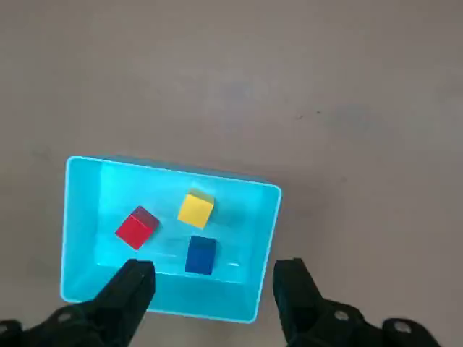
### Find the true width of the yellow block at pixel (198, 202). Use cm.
Approximately 5.1 cm

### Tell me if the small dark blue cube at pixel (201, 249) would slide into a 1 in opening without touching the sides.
No

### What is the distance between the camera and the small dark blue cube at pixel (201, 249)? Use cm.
Approximately 50.1 cm

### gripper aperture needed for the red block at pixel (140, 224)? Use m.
Approximately 0.050 m

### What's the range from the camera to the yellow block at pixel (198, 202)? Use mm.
Approximately 482 mm

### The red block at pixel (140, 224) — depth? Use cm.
Approximately 48.2 cm

